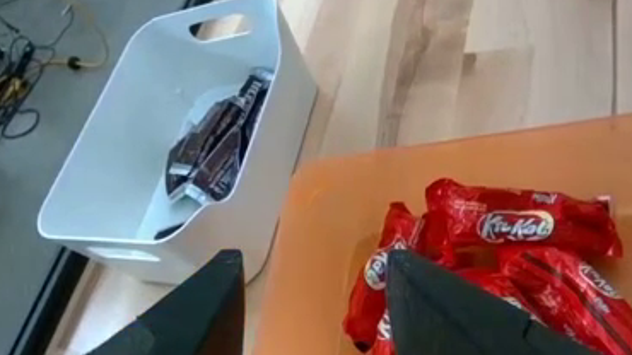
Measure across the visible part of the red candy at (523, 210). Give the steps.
Actual size ≈ 2.5 cm
Edge pixels: (522, 242), (525, 189)
Size in pixels = √((525 − 522)² + (242 − 189)²) = 53 px
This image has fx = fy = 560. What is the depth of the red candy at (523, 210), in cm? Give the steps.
Depth = focal length × actual size ÷ size in pixels = 560 × 2.5 ÷ 53 = 26.4 cm
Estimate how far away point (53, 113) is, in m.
2.558
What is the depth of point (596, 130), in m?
0.227
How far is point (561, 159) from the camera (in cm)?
24.3
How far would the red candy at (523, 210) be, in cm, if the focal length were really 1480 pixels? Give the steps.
Depth = focal length × actual size ÷ size in pixels = 1480 × 2.5 ÷ 53 = 69.8 cm
